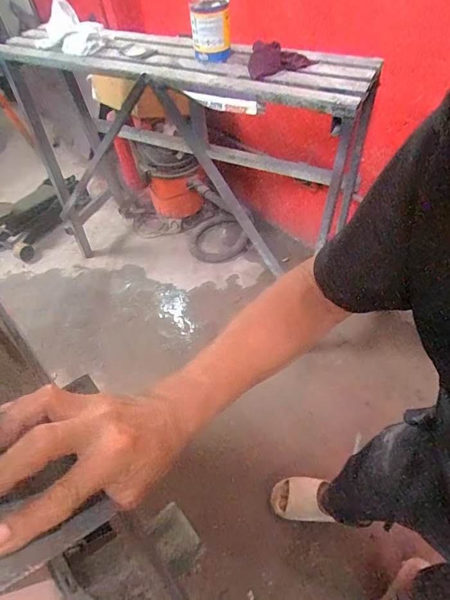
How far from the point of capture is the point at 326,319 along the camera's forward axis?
1.328ft

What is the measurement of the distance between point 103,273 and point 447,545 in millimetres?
1643

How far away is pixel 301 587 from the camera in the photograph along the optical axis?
3.540 feet

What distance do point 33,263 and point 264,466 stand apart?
1.44 metres

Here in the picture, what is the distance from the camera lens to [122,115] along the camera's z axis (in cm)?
136.3

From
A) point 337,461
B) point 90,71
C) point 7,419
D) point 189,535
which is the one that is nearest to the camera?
point 7,419

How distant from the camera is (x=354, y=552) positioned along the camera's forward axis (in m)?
1.13

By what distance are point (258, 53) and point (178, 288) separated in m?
1.01

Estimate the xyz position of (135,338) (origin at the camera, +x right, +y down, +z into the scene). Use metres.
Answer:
(-0.379, 0.163, 1.610)

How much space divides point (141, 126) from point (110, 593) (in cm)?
165.2

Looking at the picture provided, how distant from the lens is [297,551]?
1.15m

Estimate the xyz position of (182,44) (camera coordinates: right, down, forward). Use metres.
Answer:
(-0.134, -0.816, 1.207)

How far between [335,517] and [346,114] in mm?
1090

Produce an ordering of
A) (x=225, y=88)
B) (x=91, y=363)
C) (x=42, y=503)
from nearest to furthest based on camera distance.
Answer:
1. (x=42, y=503)
2. (x=225, y=88)
3. (x=91, y=363)

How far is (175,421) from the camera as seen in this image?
12.43 inches

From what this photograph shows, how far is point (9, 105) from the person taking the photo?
1.60m

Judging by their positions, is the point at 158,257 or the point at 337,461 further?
the point at 158,257

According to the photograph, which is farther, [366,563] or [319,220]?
[319,220]

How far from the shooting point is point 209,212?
6.775 feet

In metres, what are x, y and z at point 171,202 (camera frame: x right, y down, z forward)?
(-0.271, -0.501, 1.930)

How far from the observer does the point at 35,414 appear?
0.857 feet

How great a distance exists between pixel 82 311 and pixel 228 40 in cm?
118.0

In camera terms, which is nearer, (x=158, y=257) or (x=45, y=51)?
(x=45, y=51)
